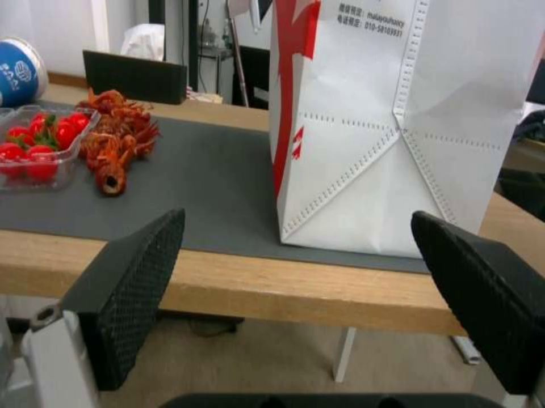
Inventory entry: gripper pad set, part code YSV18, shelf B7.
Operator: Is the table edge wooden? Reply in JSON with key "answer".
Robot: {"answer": "yes"}
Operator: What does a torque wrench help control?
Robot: How tightly a bolt is turned
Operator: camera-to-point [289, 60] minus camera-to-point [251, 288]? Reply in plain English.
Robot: The distance from the camera to point [289, 60] exceeds that to point [251, 288] by 0.036 meters.
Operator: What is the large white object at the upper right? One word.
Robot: Bag
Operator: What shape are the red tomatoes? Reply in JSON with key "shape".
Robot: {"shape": "round"}
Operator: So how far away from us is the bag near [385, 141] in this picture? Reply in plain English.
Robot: In camera coordinates, the bag near [385, 141] has a depth of 0.240 meters.
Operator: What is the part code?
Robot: The part code is YSV18.
